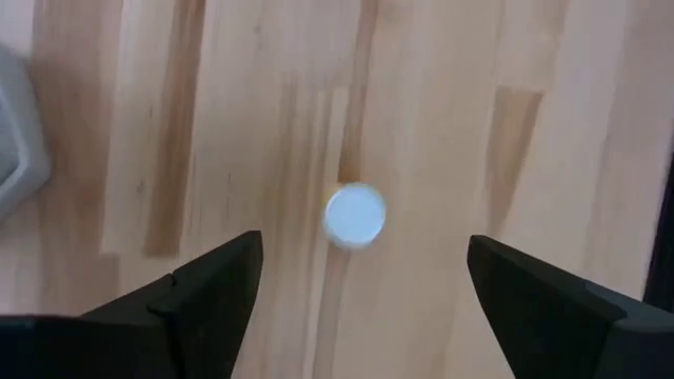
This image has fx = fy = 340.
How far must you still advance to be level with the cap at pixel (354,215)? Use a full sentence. Projected onto the approach axis, the distance from the fingertips to the cap at pixel (354,215) comes to 48 millimetres.
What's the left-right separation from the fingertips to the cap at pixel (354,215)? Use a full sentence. Compared with the fingertips, the cap at pixel (354,215) sits off to the side by 4 millimetres left.
